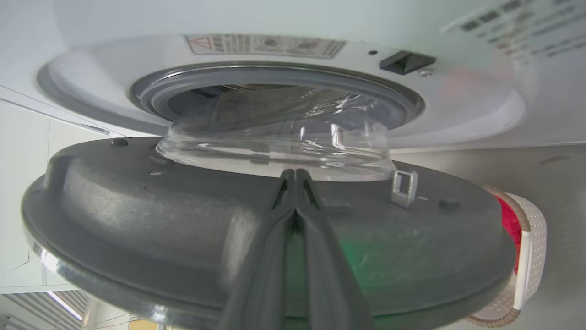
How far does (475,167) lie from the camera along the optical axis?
0.485m

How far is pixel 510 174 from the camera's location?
45.0 centimetres

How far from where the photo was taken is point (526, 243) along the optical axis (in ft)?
1.044

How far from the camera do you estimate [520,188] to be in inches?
17.22

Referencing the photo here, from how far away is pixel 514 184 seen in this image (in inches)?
17.50

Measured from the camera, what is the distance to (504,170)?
456 mm

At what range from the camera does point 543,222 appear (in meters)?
0.346
